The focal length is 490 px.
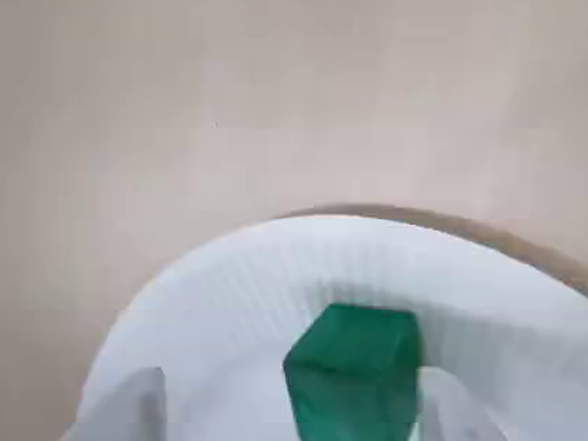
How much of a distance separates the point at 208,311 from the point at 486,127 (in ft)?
0.239

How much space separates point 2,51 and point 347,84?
0.106 meters

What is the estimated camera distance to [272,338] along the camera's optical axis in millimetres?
114

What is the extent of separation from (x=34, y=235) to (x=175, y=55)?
0.228 ft

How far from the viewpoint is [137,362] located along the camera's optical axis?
128mm

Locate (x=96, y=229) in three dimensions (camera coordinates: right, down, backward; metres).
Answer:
(-0.053, 0.002, -0.133)

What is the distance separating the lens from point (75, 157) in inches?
5.25

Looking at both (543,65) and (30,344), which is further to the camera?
(30,344)

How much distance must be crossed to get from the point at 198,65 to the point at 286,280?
0.055 meters

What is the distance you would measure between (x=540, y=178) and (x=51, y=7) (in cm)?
12.9

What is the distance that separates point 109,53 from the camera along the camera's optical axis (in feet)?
0.412

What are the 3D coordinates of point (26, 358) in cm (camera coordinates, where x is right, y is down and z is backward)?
(-8.2, 4.2, -15.3)

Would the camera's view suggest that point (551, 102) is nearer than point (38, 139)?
Yes

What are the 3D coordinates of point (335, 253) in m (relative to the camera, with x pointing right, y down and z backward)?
(0.008, 0.007, -0.098)

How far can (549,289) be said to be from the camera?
0.273 ft

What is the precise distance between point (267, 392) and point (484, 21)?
0.305 ft

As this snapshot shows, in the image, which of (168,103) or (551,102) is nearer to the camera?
(551,102)

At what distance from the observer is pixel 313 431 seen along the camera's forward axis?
9.5 centimetres

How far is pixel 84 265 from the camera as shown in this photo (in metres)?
0.137

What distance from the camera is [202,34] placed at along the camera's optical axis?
11.4cm

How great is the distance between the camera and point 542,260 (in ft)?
0.294
